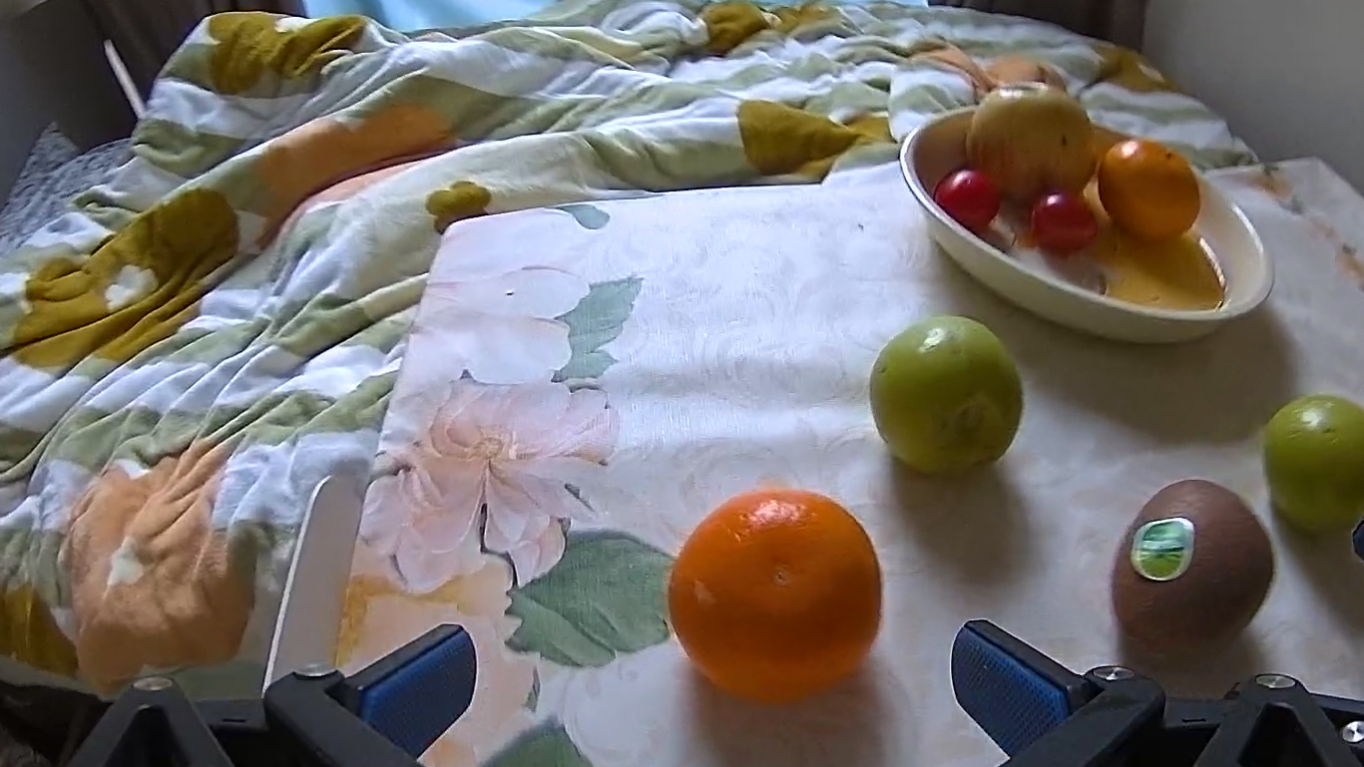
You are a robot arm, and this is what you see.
[request] Is the orange at (775, 585) less wide than 2.2cm? (yes/no)
[reply] no
[request] As the image shows it, is the orange at (775, 585) left or right of the kiwi?
[reply] left
